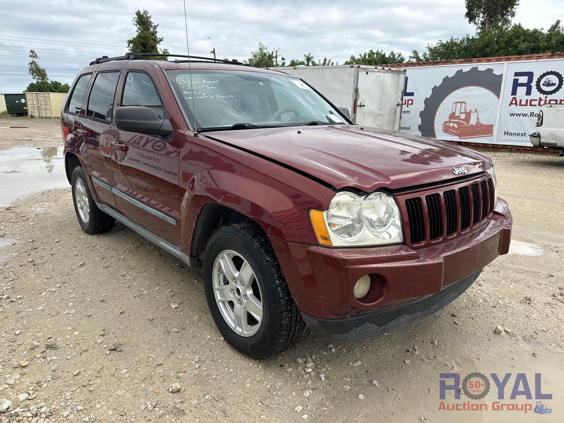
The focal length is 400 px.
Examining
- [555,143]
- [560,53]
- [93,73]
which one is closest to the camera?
[93,73]

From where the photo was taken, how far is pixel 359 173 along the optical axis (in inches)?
79.8

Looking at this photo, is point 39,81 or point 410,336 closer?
point 410,336

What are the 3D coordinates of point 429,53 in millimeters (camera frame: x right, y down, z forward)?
(10157, -10874, 27531)

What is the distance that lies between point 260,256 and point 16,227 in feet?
14.1

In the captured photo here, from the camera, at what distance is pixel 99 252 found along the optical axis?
4211 mm

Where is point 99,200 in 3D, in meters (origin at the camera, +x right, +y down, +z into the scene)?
(-1.90, -0.11, 4.18)

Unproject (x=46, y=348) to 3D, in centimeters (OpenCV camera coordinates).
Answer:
(-154, 89, 261)

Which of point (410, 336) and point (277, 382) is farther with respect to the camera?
point (410, 336)

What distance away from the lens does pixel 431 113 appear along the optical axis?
1431 centimetres

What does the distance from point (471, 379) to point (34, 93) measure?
39.8m

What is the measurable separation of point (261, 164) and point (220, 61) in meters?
2.19

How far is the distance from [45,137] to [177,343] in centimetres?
1714

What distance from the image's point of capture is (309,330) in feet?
9.41

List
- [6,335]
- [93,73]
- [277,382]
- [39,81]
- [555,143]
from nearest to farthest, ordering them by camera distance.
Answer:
[277,382]
[6,335]
[93,73]
[555,143]
[39,81]

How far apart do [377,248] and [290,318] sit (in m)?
0.64

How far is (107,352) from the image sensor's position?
8.46ft

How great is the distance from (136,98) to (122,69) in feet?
1.70

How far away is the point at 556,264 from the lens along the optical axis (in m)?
3.86

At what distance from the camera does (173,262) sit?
13.0 ft

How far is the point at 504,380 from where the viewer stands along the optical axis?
2334mm

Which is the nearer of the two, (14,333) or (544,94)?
(14,333)

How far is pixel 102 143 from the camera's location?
12.3 feet
